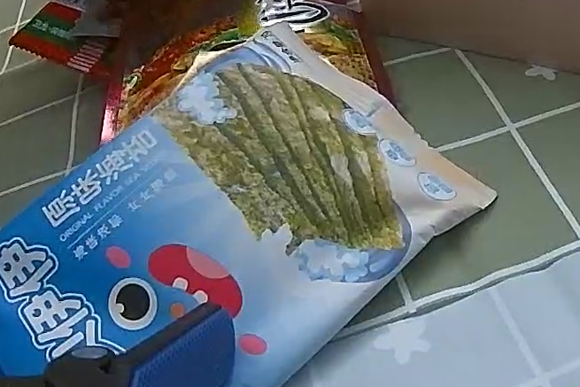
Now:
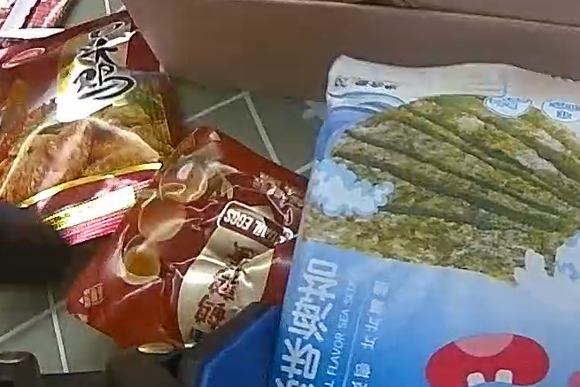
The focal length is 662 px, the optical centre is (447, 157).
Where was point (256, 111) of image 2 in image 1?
[471, 65]
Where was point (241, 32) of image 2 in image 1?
out of view
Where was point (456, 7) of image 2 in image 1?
out of view
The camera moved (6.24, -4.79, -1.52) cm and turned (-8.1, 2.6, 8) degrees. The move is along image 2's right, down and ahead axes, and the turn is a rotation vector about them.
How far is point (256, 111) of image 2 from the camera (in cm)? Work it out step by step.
In image 1: (471, 65)
Lens distortion: too large to triangulate
Depth ~ 23.9 cm
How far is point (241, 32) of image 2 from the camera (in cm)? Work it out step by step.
In image 1: out of view, so can't triangulate
Depth ~ 21.5 cm
